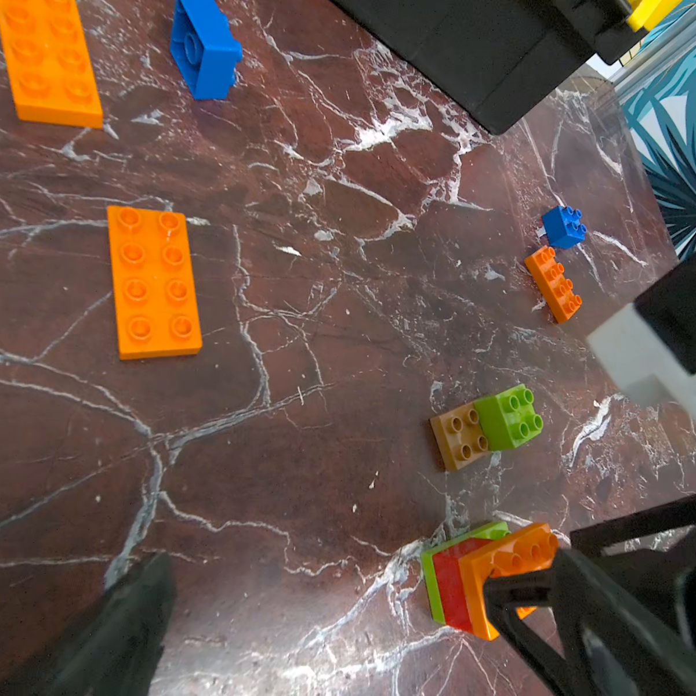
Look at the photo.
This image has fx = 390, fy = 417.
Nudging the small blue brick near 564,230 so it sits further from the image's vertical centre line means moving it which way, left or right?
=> right
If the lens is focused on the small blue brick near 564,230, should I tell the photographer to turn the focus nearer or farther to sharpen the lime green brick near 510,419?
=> nearer
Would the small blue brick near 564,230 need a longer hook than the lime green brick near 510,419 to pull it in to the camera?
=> yes
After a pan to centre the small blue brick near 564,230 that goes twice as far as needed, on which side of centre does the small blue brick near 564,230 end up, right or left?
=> left
